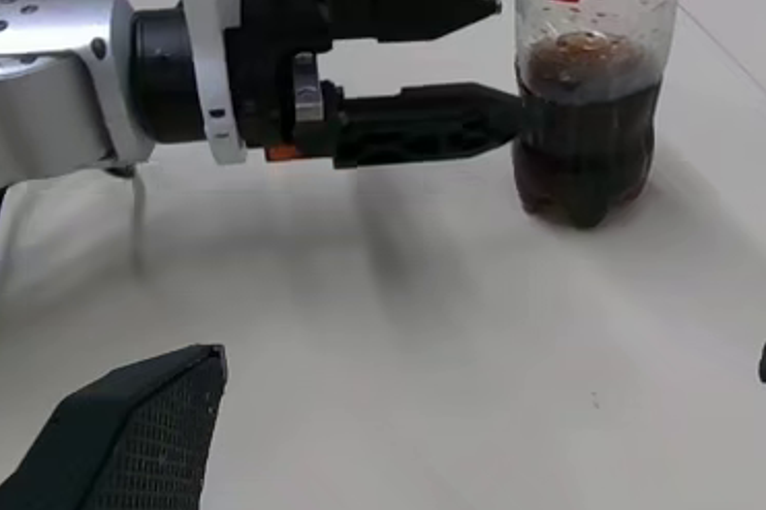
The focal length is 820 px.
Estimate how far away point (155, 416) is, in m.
0.080
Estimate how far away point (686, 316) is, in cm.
31.2
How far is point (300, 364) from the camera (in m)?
0.311
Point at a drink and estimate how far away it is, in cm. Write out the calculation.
Position in the image: (581, 149)
Opposite edges: (575, 225), (595, 34)
Span in the image = sqrt((595 - 575)**2 + (225 - 34)**2) = 192 px
Physical span ~ 8.0 cm
Depth = focal length * physical span / span in the image = 820 * 8.0 / 192 = 34.2 cm
